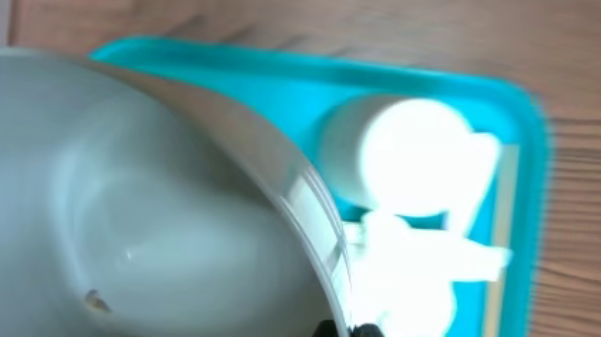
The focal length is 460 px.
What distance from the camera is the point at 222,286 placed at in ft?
0.49

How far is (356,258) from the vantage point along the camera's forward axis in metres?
0.28

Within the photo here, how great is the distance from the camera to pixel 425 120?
21.6 cm

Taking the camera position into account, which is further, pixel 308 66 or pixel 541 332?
pixel 541 332

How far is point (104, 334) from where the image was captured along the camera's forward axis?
15.1 cm

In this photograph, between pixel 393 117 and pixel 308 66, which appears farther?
pixel 308 66

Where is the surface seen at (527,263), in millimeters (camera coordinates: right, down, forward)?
(158, 66, 306)

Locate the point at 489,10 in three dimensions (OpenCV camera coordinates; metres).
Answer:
(0.128, -0.107, 0.303)

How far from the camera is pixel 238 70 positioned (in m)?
0.29

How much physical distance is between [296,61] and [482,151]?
0.14 m

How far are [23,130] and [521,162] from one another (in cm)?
28.7

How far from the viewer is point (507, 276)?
0.31m

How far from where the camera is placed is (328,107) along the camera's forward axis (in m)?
0.30

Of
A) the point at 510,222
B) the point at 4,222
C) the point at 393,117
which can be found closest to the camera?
the point at 4,222

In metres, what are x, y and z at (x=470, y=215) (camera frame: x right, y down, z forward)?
(0.116, 0.032, 0.305)

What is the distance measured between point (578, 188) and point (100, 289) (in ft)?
1.04

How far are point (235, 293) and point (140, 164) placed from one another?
0.05 metres

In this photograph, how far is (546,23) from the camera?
307 millimetres

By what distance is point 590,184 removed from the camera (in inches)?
12.62

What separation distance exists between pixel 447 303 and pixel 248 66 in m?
0.19

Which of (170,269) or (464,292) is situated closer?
(170,269)

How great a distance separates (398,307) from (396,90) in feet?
0.46

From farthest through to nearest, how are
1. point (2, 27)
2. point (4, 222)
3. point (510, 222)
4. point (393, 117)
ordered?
point (510, 222) → point (2, 27) → point (393, 117) → point (4, 222)
